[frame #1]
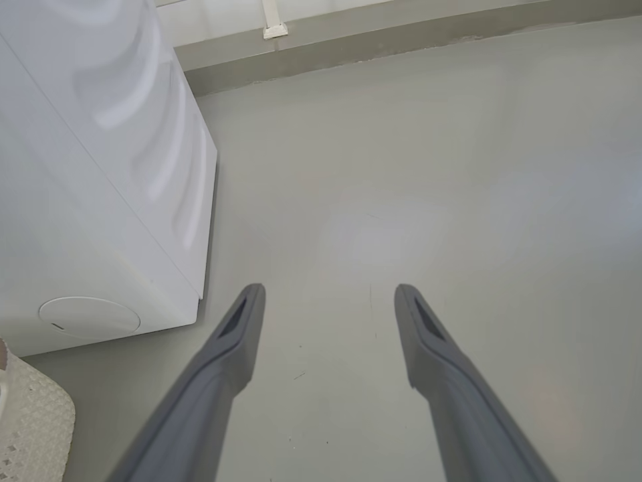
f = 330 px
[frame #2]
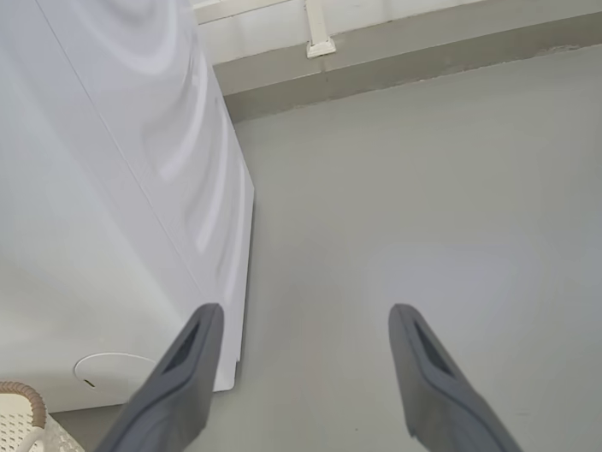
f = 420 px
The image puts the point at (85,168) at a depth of 0.270 m.
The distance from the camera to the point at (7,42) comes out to 0.221 m.
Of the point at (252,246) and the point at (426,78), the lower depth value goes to the point at (252,246).
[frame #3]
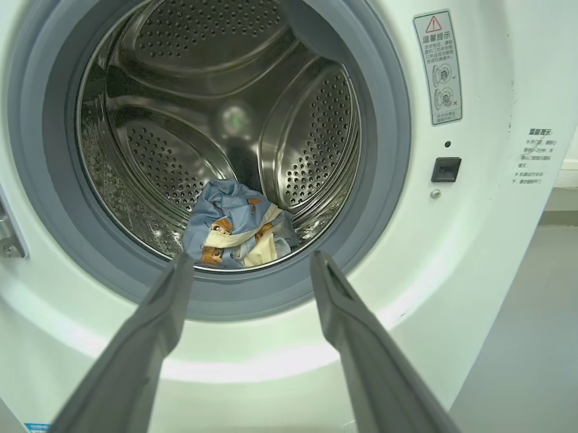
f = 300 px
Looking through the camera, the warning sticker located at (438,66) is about 0.220 m away.
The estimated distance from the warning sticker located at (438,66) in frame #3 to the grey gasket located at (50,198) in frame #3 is 0.325 m.
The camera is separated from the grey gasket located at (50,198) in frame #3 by 0.225 m.
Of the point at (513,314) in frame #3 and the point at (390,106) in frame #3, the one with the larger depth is the point at (513,314) in frame #3.
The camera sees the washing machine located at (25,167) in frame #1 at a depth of 0.224 m.
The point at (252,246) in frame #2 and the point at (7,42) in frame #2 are 0.454 m apart.
